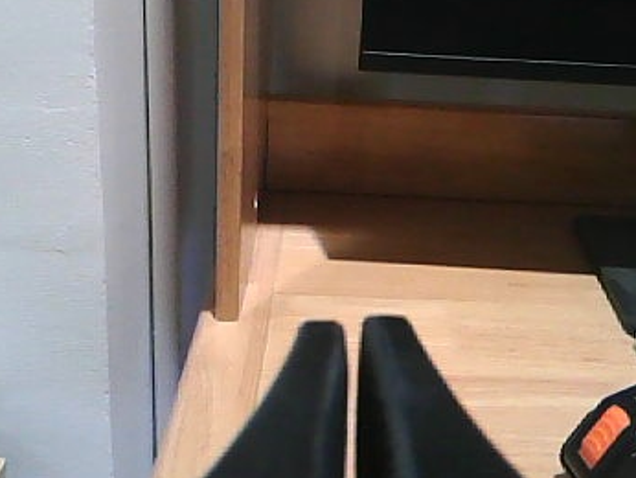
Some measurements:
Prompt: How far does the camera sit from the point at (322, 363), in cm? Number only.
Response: 10.2

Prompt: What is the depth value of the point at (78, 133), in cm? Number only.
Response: 52.9

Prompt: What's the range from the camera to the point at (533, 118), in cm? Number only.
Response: 74.6

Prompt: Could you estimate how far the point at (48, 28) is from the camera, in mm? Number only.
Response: 502

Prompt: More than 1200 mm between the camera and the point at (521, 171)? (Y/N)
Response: N.

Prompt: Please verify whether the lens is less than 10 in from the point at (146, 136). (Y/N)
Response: N.

